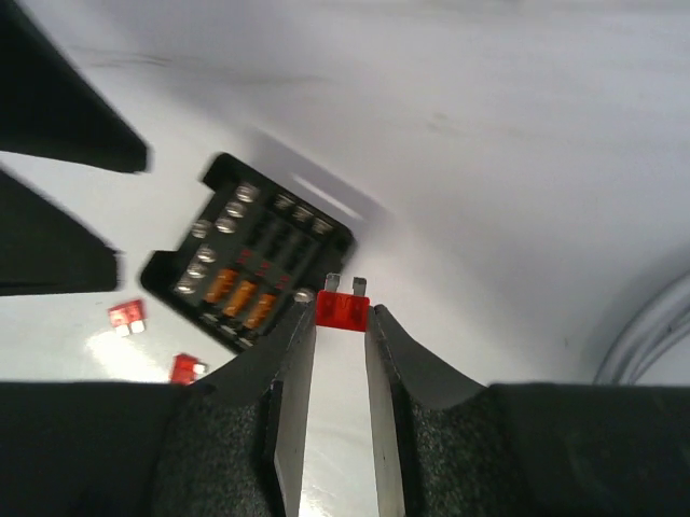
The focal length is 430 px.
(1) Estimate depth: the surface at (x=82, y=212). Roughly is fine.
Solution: Maybe 27cm.
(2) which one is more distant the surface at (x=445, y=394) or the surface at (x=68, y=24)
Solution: The surface at (x=68, y=24) is the more distant one.
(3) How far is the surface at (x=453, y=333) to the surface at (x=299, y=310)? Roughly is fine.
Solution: 13cm
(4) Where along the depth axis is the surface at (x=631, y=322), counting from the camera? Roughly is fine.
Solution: Maybe 21cm.
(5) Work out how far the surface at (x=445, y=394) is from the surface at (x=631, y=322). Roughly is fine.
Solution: It comes to 18cm.
